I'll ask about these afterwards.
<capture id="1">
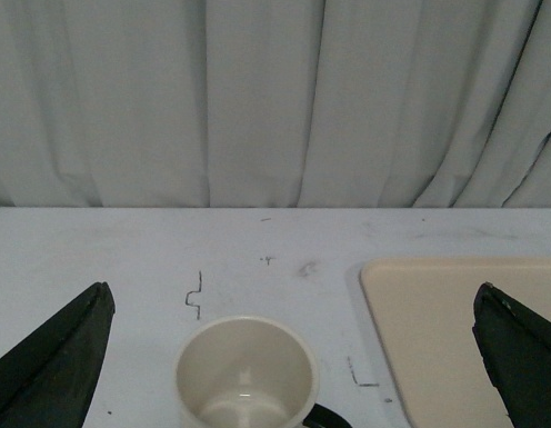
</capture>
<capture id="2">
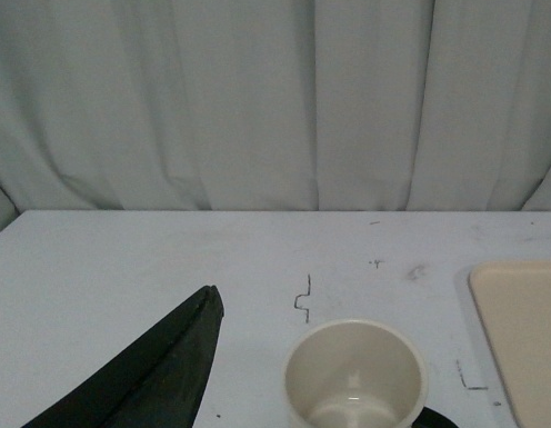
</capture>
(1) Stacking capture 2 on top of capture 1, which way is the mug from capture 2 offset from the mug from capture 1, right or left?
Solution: right
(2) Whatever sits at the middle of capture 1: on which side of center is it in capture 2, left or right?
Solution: right
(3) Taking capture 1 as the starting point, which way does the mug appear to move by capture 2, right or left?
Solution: right
